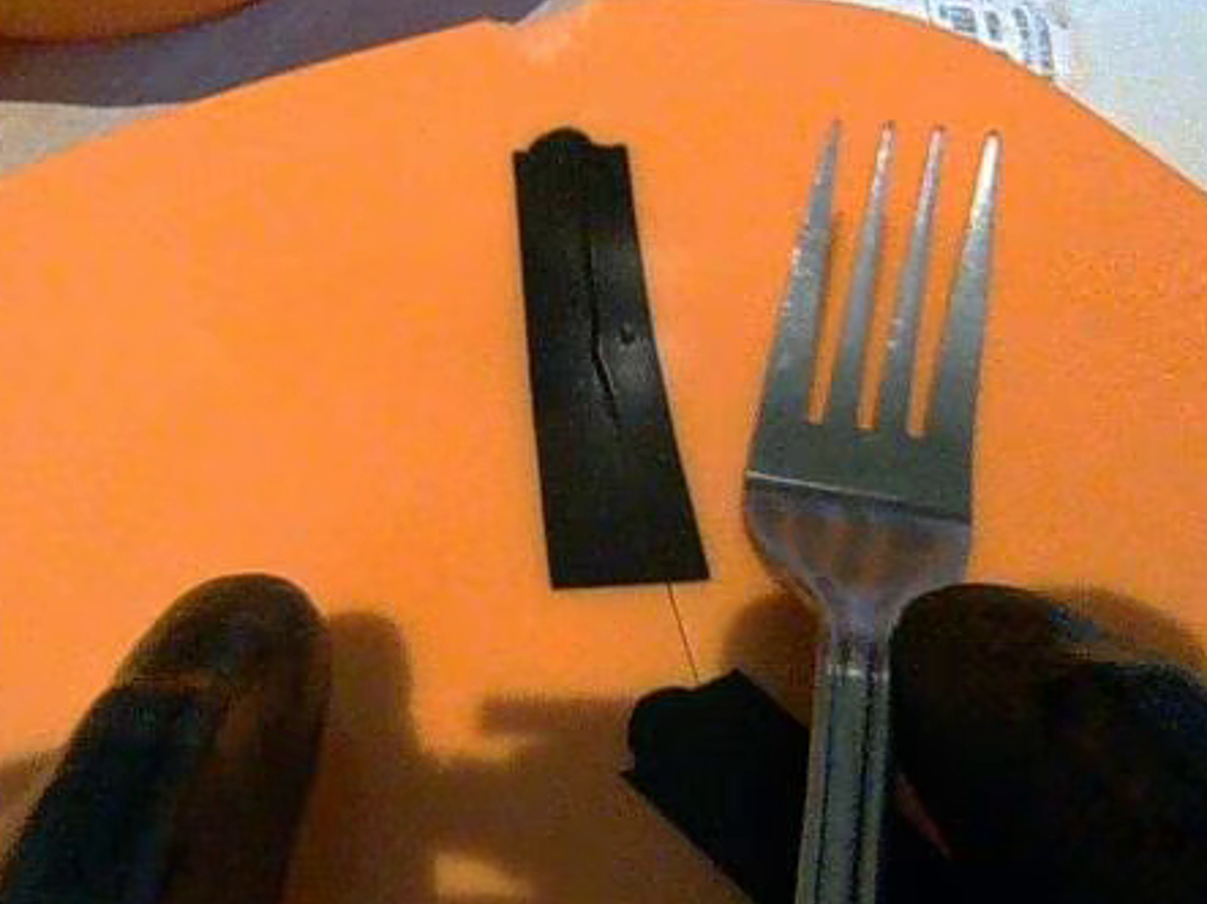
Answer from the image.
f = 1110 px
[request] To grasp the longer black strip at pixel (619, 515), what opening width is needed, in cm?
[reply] 1.4
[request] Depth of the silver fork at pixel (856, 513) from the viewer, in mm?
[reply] 113
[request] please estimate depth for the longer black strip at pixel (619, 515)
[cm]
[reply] 11.9
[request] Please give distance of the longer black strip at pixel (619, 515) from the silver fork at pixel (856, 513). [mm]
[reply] 24
